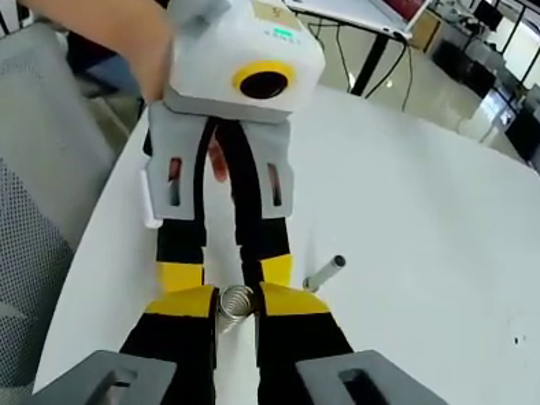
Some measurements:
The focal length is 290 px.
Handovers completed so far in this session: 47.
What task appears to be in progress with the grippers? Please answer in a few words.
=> Handling a metal spring
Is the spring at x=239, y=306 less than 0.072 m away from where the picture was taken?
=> No.
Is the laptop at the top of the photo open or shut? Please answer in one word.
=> Open
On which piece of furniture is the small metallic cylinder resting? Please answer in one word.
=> Table
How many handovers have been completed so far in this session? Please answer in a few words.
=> 47 handovers
